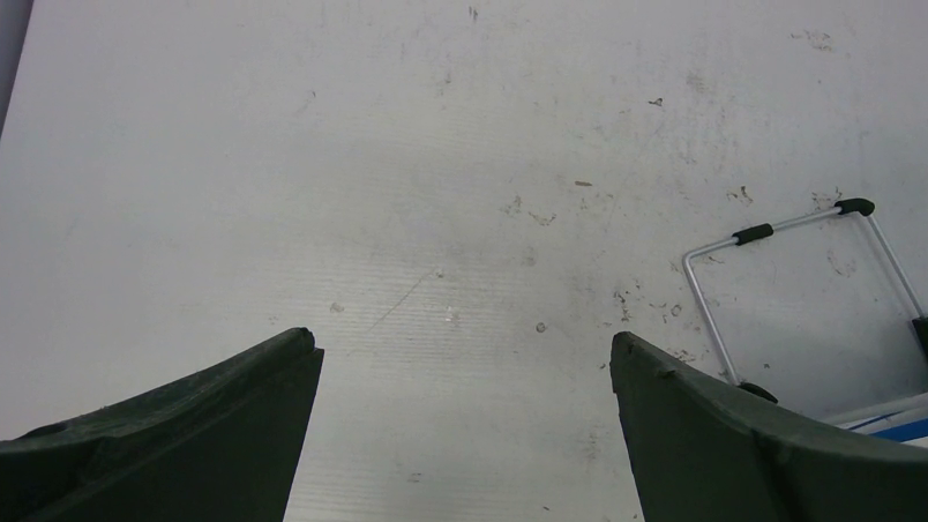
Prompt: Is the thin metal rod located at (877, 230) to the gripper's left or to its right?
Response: Right.

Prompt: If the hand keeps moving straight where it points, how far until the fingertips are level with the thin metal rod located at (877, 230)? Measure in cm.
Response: 19.5 centimeters.

